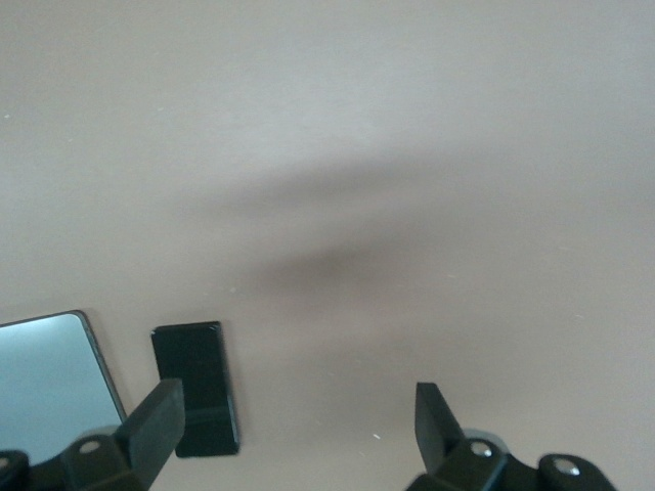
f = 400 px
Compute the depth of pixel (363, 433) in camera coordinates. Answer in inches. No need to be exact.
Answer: About 18in.
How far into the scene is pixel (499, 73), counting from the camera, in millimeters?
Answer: 360mm or so.
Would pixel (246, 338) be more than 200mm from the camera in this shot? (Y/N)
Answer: Y
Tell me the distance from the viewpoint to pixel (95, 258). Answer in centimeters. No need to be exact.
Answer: 39cm.
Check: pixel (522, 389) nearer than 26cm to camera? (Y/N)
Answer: N
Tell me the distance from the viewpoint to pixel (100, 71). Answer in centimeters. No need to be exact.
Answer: Roughly 35cm from the viewpoint.
